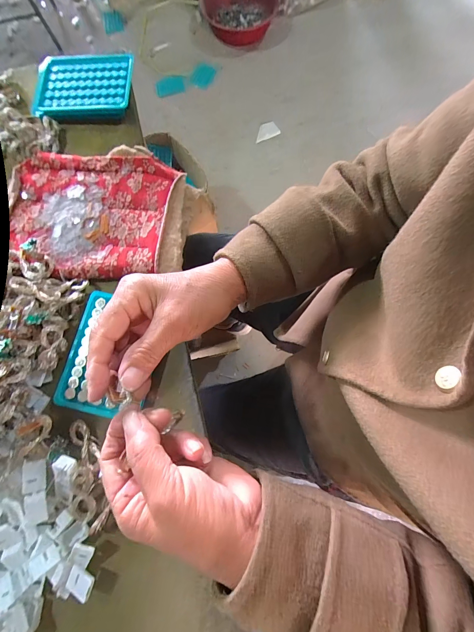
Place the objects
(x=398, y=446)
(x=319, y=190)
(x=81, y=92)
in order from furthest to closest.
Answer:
(x=81, y=92)
(x=319, y=190)
(x=398, y=446)

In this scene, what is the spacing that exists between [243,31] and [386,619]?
1824 millimetres

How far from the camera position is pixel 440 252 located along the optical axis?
17.6 cm

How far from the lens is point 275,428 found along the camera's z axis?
466 mm

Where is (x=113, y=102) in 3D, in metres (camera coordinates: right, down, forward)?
(-0.168, -0.289, 0.390)

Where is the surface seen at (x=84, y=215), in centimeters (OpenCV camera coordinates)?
(-18.7, -12.4, 35.5)

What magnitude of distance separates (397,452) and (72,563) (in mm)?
308

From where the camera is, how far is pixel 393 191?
259 mm

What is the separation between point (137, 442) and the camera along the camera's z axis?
0.181 m

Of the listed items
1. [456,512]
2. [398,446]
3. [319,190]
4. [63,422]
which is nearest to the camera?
[456,512]

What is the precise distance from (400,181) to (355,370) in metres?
0.164

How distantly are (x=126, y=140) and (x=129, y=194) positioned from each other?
10.7cm

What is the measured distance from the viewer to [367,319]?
0.864ft

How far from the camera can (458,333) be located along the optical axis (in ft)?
0.587

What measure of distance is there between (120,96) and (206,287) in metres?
0.350

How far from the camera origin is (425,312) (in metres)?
0.186

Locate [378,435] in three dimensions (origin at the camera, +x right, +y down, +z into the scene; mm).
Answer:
(97, 82, 197)

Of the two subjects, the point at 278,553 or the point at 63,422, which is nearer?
the point at 278,553

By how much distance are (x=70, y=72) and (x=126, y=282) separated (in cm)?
40.0

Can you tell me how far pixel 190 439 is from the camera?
0.661ft

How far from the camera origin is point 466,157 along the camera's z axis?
0.158m

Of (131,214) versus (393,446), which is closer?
(393,446)

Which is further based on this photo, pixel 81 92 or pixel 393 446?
pixel 81 92
